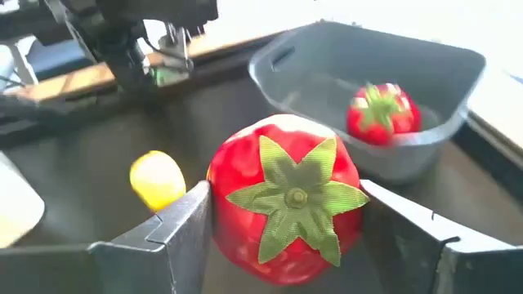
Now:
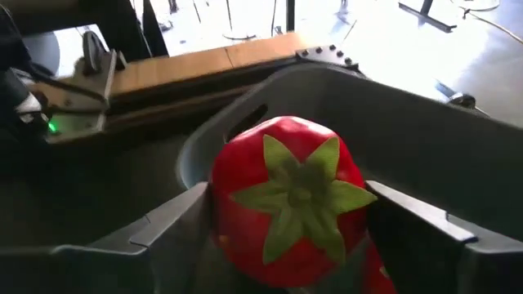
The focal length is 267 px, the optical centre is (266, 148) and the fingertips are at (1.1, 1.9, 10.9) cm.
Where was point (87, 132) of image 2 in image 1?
[180, 78]
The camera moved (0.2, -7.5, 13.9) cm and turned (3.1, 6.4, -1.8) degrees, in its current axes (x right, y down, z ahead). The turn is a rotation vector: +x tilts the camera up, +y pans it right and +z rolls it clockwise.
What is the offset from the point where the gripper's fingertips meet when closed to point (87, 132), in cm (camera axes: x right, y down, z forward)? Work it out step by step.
Same point in image 1: (180, 78)
Lens distortion: small
Corrected for the turn = (180, 78) rotated by (-3.1, -6.4, 1.8) degrees = (149, 87)
Shift in x = 149 - 87 = 62 px
Pixels from centre = 149 - 266 = -117 px
Depth = (focal length × move right - pixels from centre × move ahead) / shift = (267 × 0.2 - (-117) × 13.9) / 62 = (53.4 - (-1626.3)) / 62 = 1679.7 / 62 = 27.1 cm
Right of the camera ≈ -18.4 cm
Down from the camera ≈ -1.6 cm
From the fingertips = (right, down, depth) - fingertips = (-18.4, -1.6, 27.1) - (1.1, 1.9, 10.9) = (-19.5, -3.5, 16.2) cm
Between the fingers? no
